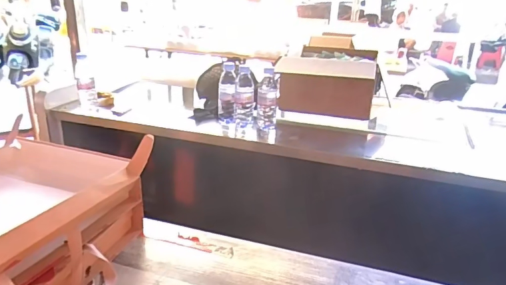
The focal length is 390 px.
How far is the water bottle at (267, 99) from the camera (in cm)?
116.4
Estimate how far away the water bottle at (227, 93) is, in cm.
119.8
